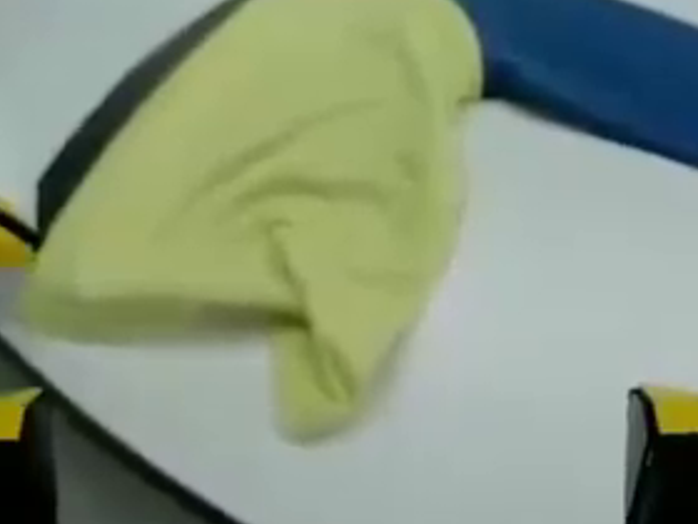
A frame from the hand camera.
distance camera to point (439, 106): 291 millimeters.
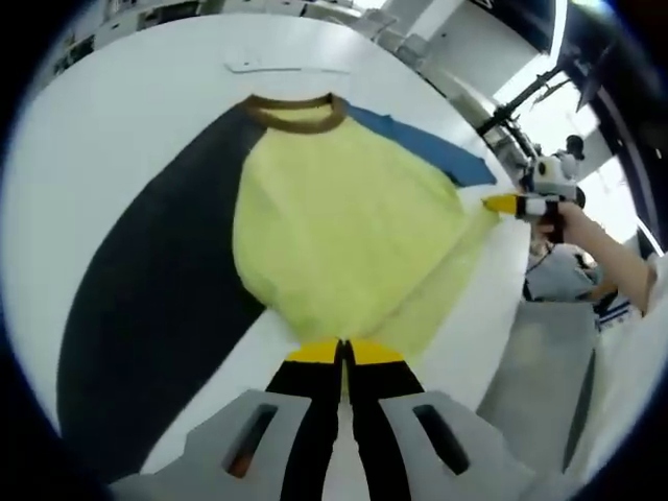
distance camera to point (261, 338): 134 millimeters.
